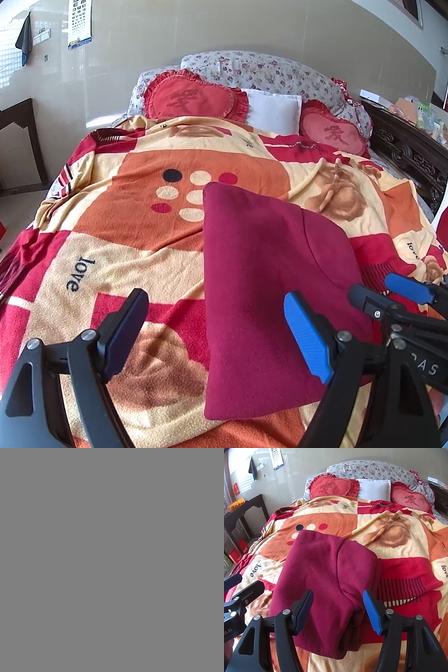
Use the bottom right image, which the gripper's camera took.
Give me the difference in range between the white pillow seen at [372, 489] and the patterned blanket seen at [403, 544], the first being farther. No need to be exact. Reply in plain English.
=> The additional distance from the camera to the white pillow seen at [372, 489], beyond the patterned blanket seen at [403, 544], is 39 cm.
Give me the difference in range between the spot at pixel [290, 562] and the spot at pixel [281, 616], the first being farther. No need to be exact. Reply in plain English.
=> The additional distance from the camera to the spot at pixel [290, 562], beyond the spot at pixel [281, 616], is 14 cm.
Give me the difference in range between the spot at pixel [281, 494] and the spot at pixel [313, 505], the first being farther. No need to be exact. Reply in plain English.
=> The additional distance from the camera to the spot at pixel [281, 494], beyond the spot at pixel [313, 505], is 73 cm.
Give me the difference in range between the spot at pixel [271, 536] and the folded dark red garment seen at [324, 577], the first being farther. No need to be exact. Reply in plain English.
=> The additional distance from the camera to the spot at pixel [271, 536], beyond the folded dark red garment seen at [324, 577], is 22 cm.
Give me the difference in range between the spot at pixel [406, 606] and the spot at pixel [295, 619], the first being farther. No need to be exact. Reply in plain English.
=> The additional distance from the camera to the spot at pixel [406, 606], beyond the spot at pixel [295, 619], is 11 cm.
Distance, the spot at pixel [295, 619] to the white pillow seen at [372, 489]? No need to be exact. Reply in plain English.
=> The spot at pixel [295, 619] and the white pillow seen at [372, 489] are 89 cm apart.
